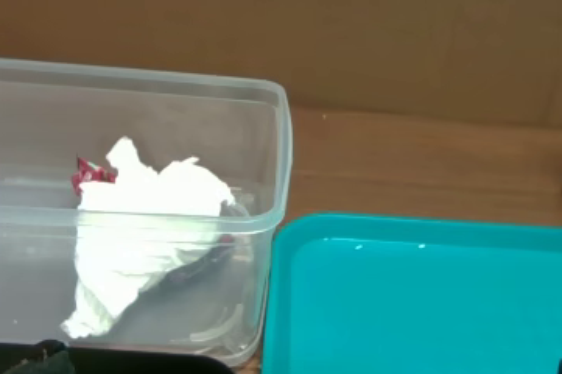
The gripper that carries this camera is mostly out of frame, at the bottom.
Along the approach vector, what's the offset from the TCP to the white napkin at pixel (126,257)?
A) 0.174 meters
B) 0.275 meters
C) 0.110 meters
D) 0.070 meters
A
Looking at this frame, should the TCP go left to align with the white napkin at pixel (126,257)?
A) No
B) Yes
B
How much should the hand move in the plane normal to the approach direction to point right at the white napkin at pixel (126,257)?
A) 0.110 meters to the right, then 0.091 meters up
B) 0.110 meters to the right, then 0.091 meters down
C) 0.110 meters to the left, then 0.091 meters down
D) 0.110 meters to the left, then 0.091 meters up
C
